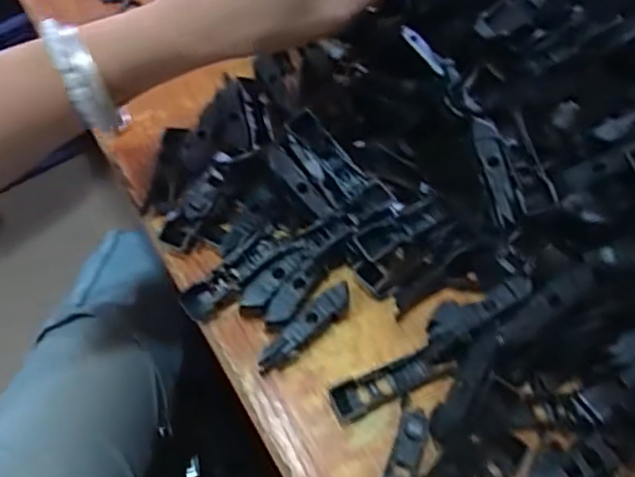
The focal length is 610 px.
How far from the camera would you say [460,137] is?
1.259 feet

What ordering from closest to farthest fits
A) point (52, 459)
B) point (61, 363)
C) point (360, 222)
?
point (360, 222) < point (52, 459) < point (61, 363)

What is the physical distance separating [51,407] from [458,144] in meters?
0.35

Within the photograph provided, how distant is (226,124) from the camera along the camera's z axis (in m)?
0.40

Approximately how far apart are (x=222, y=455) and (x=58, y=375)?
0.941 ft

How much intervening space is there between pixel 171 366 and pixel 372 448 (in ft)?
0.89

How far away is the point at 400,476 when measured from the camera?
311mm

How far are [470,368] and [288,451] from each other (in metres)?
0.10

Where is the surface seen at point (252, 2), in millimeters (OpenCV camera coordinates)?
(-31, -114, 293)

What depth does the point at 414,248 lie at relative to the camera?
36.2 cm

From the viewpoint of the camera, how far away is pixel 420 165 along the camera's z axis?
0.38 meters

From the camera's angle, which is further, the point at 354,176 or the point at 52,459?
the point at 52,459

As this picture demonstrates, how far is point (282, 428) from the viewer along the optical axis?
330 millimetres

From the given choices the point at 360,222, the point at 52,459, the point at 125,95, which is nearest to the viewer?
the point at 125,95

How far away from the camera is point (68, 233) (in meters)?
1.02

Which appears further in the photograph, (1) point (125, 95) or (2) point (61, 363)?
(2) point (61, 363)

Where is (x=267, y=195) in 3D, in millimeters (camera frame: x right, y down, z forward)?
(-31, -27, 376)

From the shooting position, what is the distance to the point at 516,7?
38.4 cm

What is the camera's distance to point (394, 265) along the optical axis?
36.5 cm

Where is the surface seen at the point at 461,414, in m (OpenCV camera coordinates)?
(0.075, 0.092, 0.322)

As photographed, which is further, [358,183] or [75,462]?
[75,462]

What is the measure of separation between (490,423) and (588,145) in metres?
0.16

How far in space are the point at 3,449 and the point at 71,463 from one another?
0.160ft
